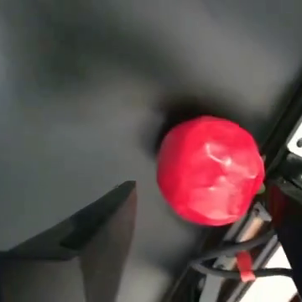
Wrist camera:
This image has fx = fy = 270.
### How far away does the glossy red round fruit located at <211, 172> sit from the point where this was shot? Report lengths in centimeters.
Maybe 15.7 cm.

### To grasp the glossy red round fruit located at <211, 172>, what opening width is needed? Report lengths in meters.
It measures about 0.067 m.

